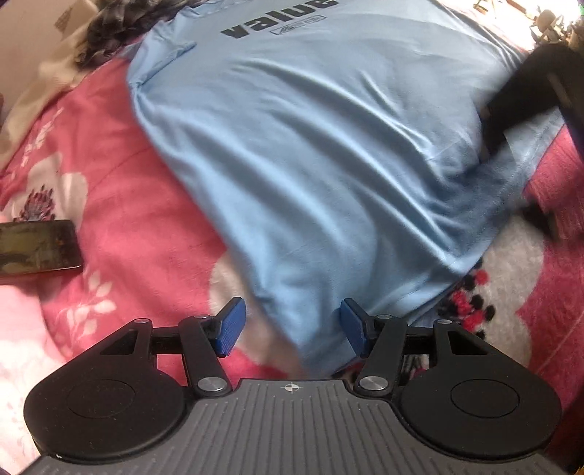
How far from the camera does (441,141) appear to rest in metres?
0.179

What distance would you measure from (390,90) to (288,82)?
9.1cm

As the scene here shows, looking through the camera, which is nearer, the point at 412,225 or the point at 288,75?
the point at 412,225

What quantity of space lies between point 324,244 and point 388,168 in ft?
0.232

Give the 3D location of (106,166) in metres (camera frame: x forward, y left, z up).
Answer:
(0.215, 0.183, 0.072)

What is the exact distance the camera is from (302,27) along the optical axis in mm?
260

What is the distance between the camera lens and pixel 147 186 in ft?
0.650

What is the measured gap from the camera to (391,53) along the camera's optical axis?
22.3 cm

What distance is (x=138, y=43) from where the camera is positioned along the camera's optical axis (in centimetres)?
27.8

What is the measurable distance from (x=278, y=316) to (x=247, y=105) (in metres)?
0.173

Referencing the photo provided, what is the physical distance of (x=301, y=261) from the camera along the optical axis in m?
0.160

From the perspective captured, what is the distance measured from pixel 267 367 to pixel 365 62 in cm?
27.1

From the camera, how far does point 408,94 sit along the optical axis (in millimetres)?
200

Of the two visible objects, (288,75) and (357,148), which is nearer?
(357,148)

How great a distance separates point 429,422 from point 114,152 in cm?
29.9

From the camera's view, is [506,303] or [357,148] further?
[357,148]

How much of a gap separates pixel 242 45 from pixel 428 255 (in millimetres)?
290

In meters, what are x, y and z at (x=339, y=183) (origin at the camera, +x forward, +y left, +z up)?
(0.176, -0.030, 0.037)

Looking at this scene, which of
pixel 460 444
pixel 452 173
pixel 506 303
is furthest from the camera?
pixel 452 173

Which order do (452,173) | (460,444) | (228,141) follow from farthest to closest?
(228,141), (452,173), (460,444)

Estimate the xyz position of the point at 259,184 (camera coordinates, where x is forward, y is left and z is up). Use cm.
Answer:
(18.2, 2.3, 3.7)

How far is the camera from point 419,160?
6.83 inches

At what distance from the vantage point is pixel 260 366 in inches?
5.87
